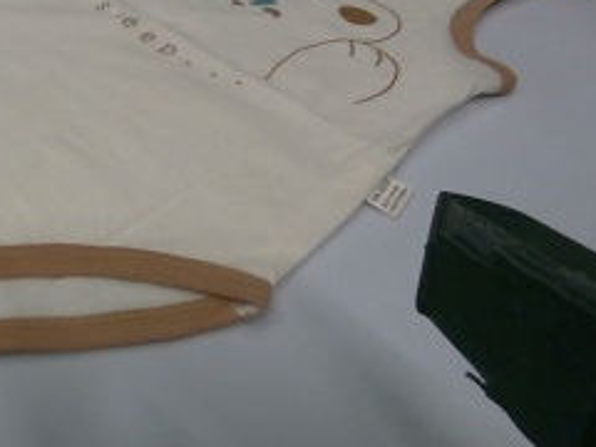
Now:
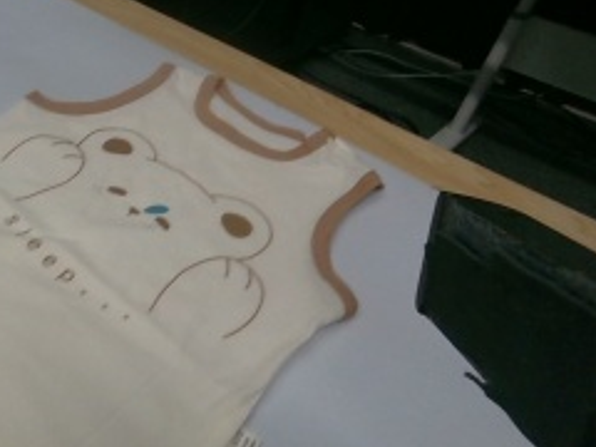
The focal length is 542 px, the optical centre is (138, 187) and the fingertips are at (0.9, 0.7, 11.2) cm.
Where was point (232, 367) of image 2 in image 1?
[369, 126]
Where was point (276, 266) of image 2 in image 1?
[410, 48]
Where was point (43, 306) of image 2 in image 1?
[144, 72]
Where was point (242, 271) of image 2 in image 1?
[369, 51]
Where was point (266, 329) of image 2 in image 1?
[406, 97]
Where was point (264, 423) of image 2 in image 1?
[414, 176]
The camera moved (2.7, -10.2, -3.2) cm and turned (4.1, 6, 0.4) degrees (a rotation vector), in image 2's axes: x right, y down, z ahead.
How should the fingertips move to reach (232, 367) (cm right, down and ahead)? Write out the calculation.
Match in image 1: (369, 126)
Lens distortion: small
Corrected for the turn = (369, 126) rotated by (-4.1, -6, -0.4) degrees = (303, 165)
Parallax in y = 165 − 367 = -202 px
Pixels from centre = 165 − 187 = -22 px
Depth = (focal length × move down − pixels from centre × move ahead) / parallax = (542 × (-10.2) − (-22) × (-3.2)) / (-202) = (-5528.4 − 70.4) / (-202) = -5598.8 / (-202) = 27.7 cm
Right of the camera = (x − centre x) × depth / focal length = (232 − 138) × 27.7 / 542 = 4.8 cm
Down from the camera = (y − centre y) × depth / focal length = (367 − 187) × 27.7 / 542 = 9.2 cm
Offset = (right, down, depth) − fingertips = (4.8, 9.2, 27.7) − (0.9, 0.7, 11.2) = (3.9, 8.5, 16.5) cm
If I closed now, would that point be between the fingertips? no
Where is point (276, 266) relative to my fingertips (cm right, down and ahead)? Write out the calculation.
Match in image 1: (410, 48)
Lens distortion: small
Corrected for the turn = (410, 48) rotated by (-4.1, -6, -0.4) degrees = (338, 92)
Parallax in y = 92 − 266 = -174 px
Pixels from centre = 92 − 187 = -95 px
Depth = (focal length × move down − pixels from centre × move ahead) / parallax = (542 × (-10.2) − (-95) × (-3.2)) / (-174) = (-5528.4 − 304) / (-174) = -5832.4 / (-174) = 33.5 cm
Right of the camera = (x − centre x) × depth / focal length = (276 − 138) × 33.5 / 542 = 8.5 cm
Down from the camera = (y − centre y) × depth / focal length = (266 − 187) × 33.5 / 542 = 4.9 cm
Offset = (right, down, depth) − fingertips = (8.5, 4.9, 33.5) − (0.9, 0.7, 11.2) = (7.6, 4.2, 22.3) cm
If I closed now, would that point be between the fingertips? no
